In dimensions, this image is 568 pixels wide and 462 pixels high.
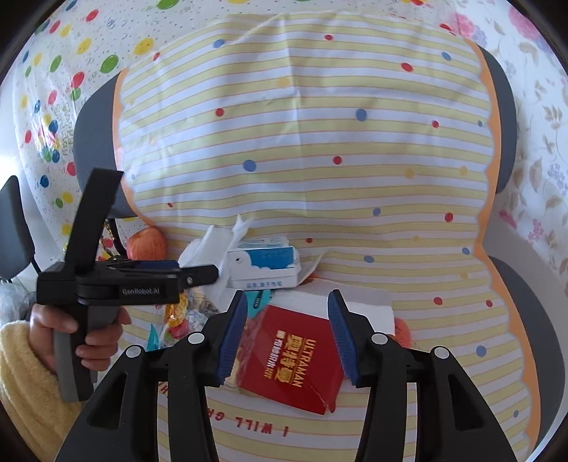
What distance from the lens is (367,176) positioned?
23.6 centimetres

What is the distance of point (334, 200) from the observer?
10.01 inches

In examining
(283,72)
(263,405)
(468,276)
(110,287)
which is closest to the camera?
(110,287)

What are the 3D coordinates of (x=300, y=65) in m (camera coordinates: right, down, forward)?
(0.016, -0.191, 0.180)

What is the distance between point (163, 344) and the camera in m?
0.19

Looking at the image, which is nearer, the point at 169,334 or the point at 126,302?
the point at 126,302

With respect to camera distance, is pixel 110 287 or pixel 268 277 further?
pixel 268 277

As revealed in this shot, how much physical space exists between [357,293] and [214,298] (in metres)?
0.14

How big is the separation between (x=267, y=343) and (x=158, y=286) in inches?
3.80

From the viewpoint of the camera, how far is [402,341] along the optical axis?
16.0 cm

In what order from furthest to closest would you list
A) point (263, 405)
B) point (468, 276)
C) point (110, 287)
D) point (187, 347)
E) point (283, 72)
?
point (468, 276) → point (283, 72) → point (263, 405) → point (110, 287) → point (187, 347)

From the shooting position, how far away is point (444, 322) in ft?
0.62

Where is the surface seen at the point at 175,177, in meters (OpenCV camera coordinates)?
(-0.145, -0.085, 0.251)

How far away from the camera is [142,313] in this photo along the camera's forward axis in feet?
0.80

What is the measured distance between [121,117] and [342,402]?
1.485 ft

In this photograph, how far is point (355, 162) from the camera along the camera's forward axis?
0.747 ft

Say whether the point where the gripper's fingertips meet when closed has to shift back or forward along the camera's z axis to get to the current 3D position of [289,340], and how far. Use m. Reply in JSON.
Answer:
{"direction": "forward", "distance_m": 0.035}

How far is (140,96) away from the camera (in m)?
0.21

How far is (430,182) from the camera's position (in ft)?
0.76

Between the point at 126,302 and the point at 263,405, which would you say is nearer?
the point at 126,302

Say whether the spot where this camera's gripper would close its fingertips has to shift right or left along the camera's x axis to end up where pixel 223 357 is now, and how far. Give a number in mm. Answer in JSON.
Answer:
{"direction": "left", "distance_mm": 24}

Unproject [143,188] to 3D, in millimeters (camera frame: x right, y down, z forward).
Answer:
(-213, -81, 271)

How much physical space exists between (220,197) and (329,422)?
0.27 metres

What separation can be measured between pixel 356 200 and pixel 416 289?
0.14 m

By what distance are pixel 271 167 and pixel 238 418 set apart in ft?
0.82

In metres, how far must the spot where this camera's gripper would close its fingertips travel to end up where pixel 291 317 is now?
0.05

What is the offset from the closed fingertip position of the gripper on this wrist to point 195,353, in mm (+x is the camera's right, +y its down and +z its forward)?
(-33, 3, -63)
